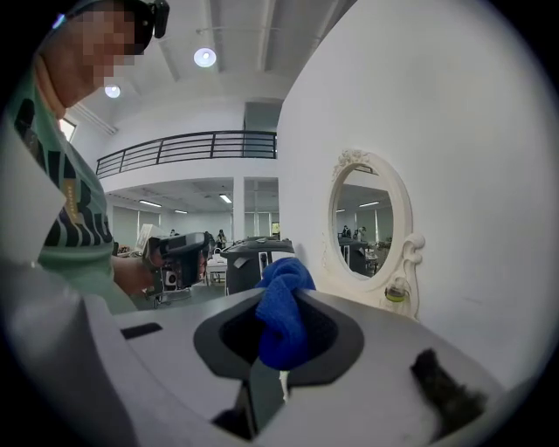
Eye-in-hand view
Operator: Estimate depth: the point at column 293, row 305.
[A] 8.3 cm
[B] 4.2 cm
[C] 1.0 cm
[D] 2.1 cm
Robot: A
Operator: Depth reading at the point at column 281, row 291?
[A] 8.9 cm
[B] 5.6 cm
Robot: A
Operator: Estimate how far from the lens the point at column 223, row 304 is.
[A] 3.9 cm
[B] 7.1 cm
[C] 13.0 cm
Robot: B
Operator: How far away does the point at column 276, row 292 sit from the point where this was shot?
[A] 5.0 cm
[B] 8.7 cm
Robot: B
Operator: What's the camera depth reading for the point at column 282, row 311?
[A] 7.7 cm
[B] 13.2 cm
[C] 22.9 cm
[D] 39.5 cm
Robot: A
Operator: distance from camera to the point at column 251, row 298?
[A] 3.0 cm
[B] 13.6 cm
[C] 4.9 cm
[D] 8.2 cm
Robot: D
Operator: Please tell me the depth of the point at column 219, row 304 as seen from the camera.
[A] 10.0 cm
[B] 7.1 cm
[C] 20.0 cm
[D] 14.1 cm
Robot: B
